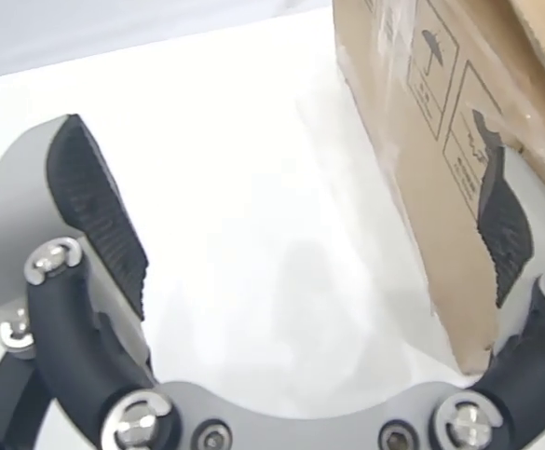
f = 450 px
For the point at (191,40) versus the point at (264,349), the deeper object is the point at (191,40).
In camera coordinates, the point at (179,413) has a depth of 2.9 in.
The image puts the point at (409,347) at a depth of 9.2 in.
The point at (314,361) lies at roughly 9.5 in from the camera.
The distance from the camera to the point at (169,274) is 10.7 in.
